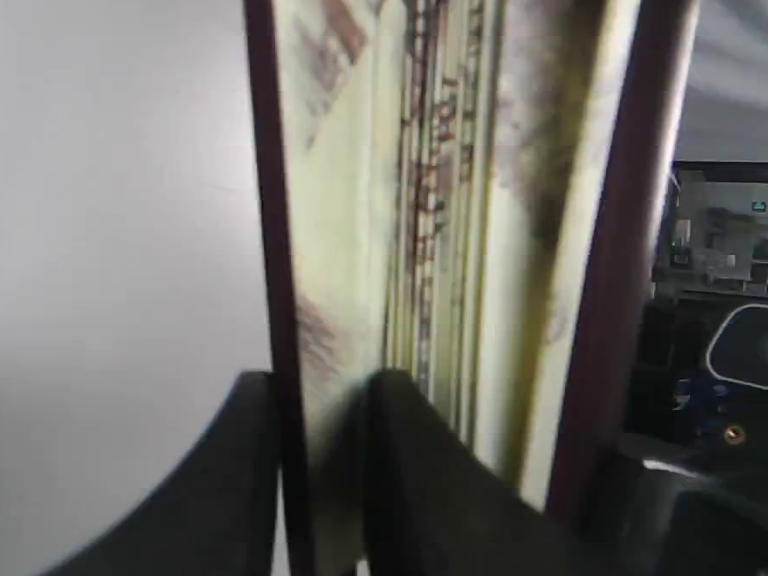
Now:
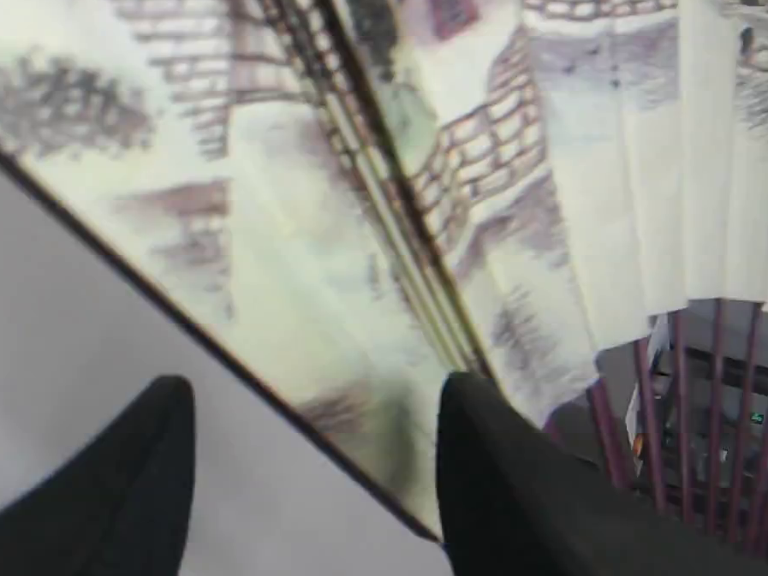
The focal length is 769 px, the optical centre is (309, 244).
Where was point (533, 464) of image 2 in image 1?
on the gripper
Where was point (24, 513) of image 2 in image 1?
on the gripper
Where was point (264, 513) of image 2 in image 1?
hidden
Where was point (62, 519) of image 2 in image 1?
on the gripper
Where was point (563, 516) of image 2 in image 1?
on the gripper
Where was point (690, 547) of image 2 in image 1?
on the gripper
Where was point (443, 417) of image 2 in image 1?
on the gripper
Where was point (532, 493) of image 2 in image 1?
on the gripper
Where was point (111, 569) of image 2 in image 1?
on the gripper
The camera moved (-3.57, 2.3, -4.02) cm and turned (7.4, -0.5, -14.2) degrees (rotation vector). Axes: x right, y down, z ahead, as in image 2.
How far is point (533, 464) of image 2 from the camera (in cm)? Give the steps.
Same point in image 1: it moves with the camera, so can't triangulate
Estimated depth ≈ 8.8 cm
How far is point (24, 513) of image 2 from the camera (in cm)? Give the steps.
Same point in image 1: it moves with the camera, so can't triangulate
Estimated depth ≈ 7.7 cm
